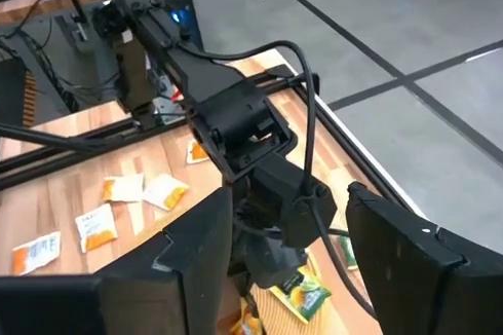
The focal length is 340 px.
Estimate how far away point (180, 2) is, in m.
2.11
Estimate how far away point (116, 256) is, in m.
0.59
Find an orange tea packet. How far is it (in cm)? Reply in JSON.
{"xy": [95, 222], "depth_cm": 63.5}
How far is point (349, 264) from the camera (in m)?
0.55
